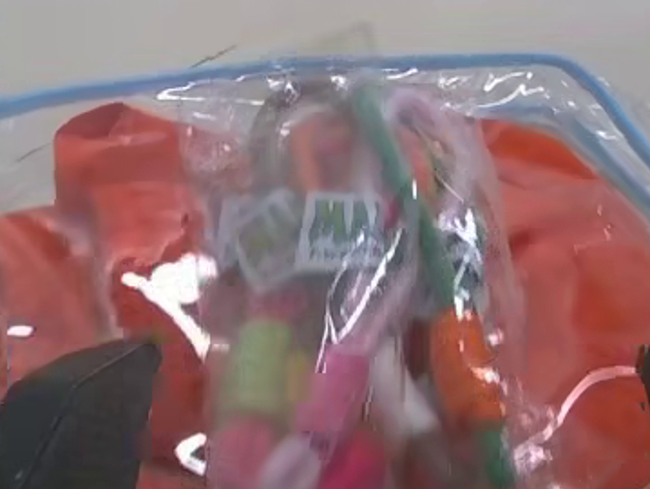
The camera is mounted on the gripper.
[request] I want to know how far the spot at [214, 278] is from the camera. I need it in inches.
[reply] It's roughly 6.3 in from the lens.
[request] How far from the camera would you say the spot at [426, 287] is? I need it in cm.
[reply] 14.6 cm.
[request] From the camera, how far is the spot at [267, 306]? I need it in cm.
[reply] 14.7 cm or so.
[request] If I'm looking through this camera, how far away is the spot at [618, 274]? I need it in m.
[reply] Estimated at 0.190 m.
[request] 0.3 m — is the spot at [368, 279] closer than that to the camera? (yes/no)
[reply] yes
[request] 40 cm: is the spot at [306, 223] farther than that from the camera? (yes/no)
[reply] no
